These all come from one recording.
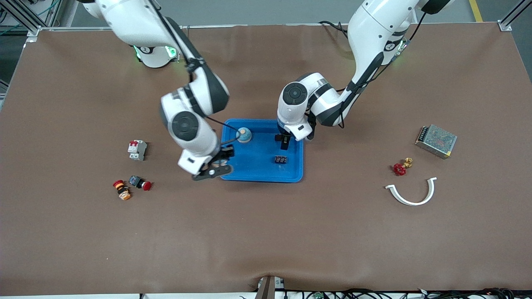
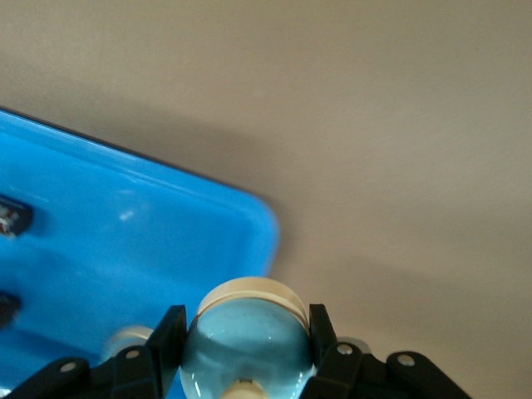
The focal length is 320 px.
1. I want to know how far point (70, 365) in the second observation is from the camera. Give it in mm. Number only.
103
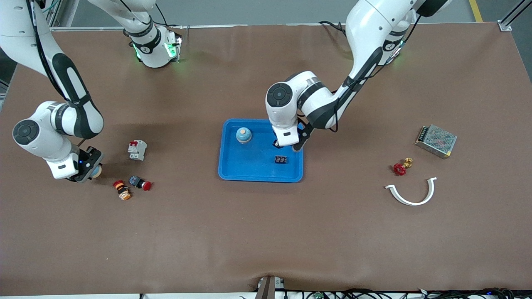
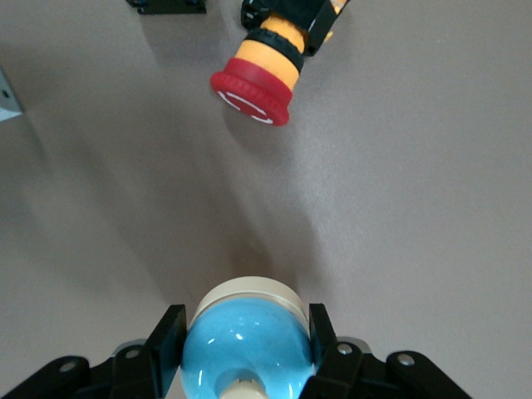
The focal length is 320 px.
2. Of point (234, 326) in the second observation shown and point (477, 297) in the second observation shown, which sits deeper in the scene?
point (477, 297) in the second observation shown
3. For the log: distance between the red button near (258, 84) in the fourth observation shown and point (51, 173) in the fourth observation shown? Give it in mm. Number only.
113
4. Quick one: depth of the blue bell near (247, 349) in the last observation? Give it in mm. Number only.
125
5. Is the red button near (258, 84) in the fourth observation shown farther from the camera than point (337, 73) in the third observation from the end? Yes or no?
no
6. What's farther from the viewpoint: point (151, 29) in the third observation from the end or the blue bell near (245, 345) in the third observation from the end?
point (151, 29) in the third observation from the end
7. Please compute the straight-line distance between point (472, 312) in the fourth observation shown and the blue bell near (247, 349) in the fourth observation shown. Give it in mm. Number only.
147
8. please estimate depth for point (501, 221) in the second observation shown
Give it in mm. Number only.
278
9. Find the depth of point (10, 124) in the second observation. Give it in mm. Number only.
252
